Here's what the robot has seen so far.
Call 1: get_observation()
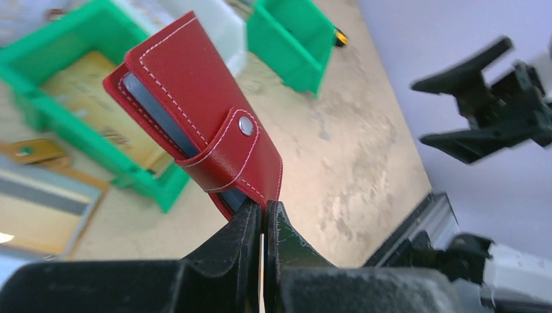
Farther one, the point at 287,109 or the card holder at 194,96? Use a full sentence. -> Comparing the point at 287,109 with the card holder at 194,96, the object at greater depth is the point at 287,109.
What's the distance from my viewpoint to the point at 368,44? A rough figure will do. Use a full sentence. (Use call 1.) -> As far as I can tell, the point at 368,44 is 76 centimeters from the camera.
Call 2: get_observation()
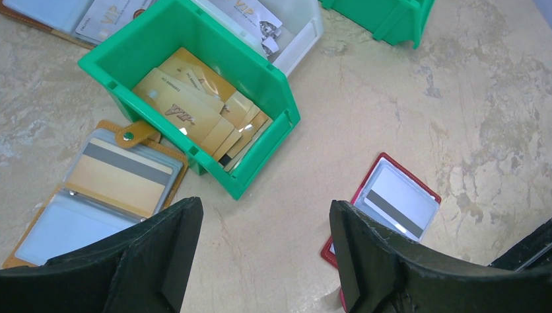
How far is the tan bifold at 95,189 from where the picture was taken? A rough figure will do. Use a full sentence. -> From the viewpoint of this photo, the tan bifold at 95,189 is 28 centimeters away.
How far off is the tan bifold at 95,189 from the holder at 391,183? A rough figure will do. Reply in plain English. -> Straight-line distance, the holder at 391,183 to the tan bifold at 95,189: 33 centimeters.
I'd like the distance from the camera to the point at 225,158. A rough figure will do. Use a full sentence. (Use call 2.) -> From where the picture was taken, the point at 225,158 is about 32 centimeters away.
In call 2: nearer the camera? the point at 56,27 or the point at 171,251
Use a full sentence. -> Comparing the point at 56,27 and the point at 171,251, the smaller distance from the camera belongs to the point at 171,251.
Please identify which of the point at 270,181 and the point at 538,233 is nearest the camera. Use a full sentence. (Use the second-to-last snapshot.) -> Of the point at 270,181 and the point at 538,233, the shallower in depth is the point at 270,181.
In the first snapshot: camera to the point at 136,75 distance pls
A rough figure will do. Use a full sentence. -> The estimated depth of the point at 136,75 from the camera is 11 centimeters.
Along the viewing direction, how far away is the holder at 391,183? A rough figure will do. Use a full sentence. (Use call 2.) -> Relative to the camera, the holder at 391,183 sits at a depth of 36 centimeters.
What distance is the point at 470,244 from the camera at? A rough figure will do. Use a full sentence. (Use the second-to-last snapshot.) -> The camera is separated from the point at 470,244 by 51 centimeters.
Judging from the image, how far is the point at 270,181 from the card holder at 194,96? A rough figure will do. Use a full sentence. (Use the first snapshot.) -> The point at 270,181 and the card holder at 194,96 are 6 centimeters apart.
